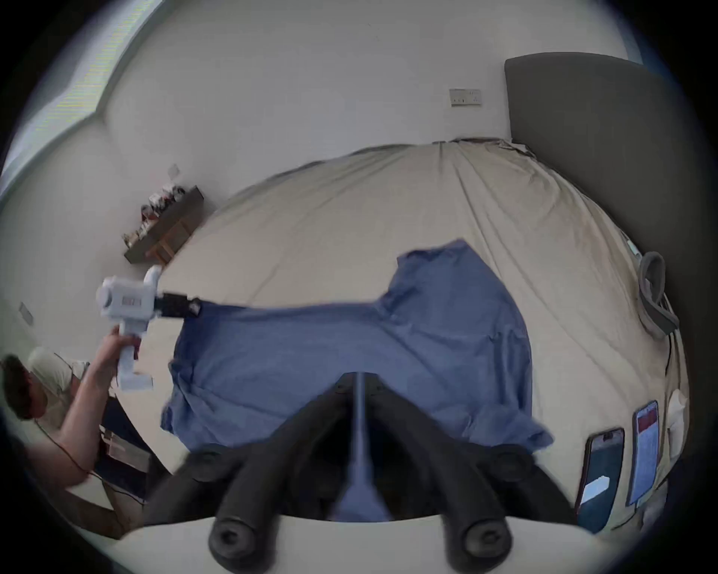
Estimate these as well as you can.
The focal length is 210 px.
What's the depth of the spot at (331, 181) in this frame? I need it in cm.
63.4

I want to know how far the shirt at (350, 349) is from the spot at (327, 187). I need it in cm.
52.4

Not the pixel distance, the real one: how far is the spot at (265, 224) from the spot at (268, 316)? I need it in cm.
34.0

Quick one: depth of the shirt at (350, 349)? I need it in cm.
25.9

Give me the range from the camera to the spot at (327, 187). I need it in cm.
60.3

